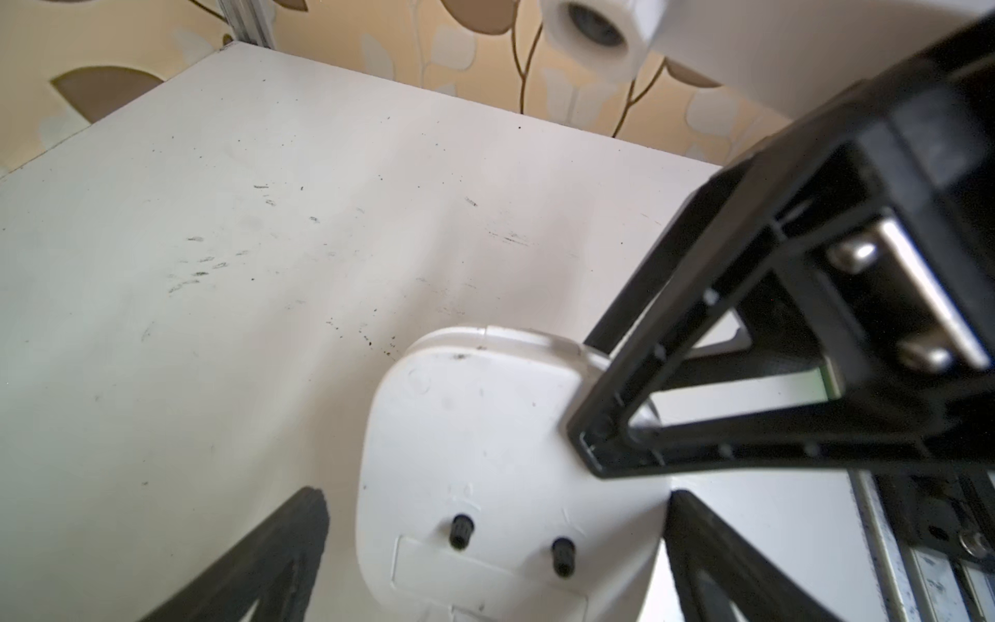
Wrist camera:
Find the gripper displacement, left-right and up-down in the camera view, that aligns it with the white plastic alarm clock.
Left: 0.0 cm / down: 1.5 cm.
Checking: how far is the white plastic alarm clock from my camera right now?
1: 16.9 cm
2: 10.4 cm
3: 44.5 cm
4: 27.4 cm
2: 10.4 cm
